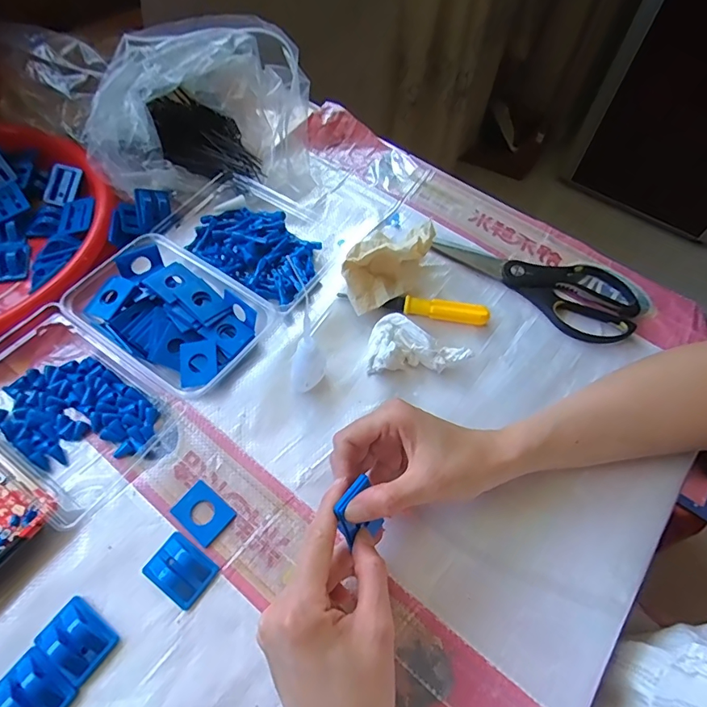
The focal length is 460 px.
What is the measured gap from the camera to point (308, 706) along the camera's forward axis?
241 mm

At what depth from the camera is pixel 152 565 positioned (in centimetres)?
32.8

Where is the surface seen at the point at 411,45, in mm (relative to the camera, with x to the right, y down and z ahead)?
(162, -867, 1301)

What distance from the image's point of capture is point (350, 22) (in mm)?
1276

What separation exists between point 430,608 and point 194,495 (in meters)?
0.193

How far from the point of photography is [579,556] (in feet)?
1.151

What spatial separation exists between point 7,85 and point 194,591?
60.5 centimetres

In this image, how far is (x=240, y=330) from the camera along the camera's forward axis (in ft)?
1.396

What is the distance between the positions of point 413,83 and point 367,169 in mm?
1041

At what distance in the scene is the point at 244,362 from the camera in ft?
1.387

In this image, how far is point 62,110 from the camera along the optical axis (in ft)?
1.674

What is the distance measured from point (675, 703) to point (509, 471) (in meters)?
0.164

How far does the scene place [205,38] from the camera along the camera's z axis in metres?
0.494

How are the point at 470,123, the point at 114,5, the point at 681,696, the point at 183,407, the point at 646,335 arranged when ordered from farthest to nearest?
the point at 470,123, the point at 114,5, the point at 646,335, the point at 183,407, the point at 681,696

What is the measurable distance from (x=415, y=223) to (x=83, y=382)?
0.374m

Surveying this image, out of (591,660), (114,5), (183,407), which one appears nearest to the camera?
(591,660)

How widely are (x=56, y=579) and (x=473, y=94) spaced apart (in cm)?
159.1

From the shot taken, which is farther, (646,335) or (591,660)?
(646,335)

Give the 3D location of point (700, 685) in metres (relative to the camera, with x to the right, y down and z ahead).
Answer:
(0.205, 0.196, 0.273)

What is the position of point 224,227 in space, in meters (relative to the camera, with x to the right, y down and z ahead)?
(-0.137, -0.134, 0.491)

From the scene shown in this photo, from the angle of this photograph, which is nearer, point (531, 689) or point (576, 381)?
point (531, 689)

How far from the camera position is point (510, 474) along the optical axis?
33.3cm
